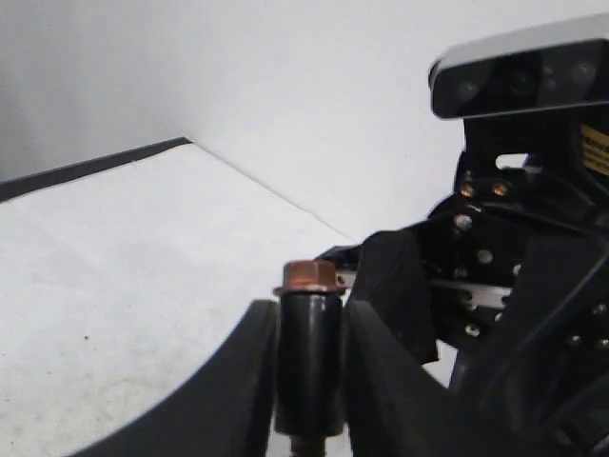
**Quick check: how far is the black sleeve at (x=308, y=371) from the copper bolt at (x=310, y=276) in cm?**
2.2 centimeters

**Work out how long the copper bolt at (x=310, y=276) is. Give it in cm.**
1.4 centimeters

